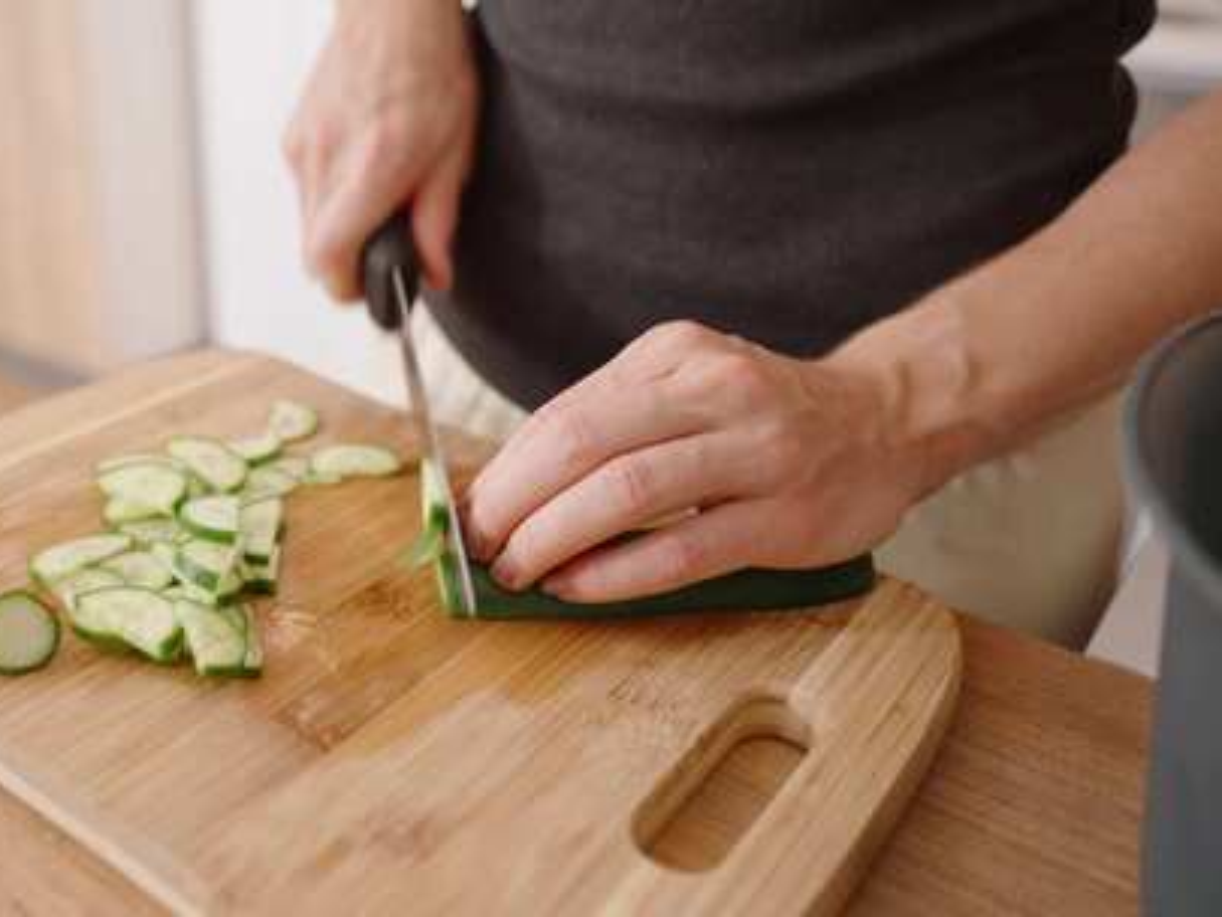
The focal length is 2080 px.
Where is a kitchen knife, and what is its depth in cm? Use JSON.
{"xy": [393, 318], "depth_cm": 79.9}
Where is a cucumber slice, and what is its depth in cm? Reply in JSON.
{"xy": [128, 622], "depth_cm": 67.4}
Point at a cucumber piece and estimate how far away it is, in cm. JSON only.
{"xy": [680, 598], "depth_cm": 68.6}
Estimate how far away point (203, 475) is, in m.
0.769
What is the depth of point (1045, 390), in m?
0.682
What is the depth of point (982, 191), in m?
0.725
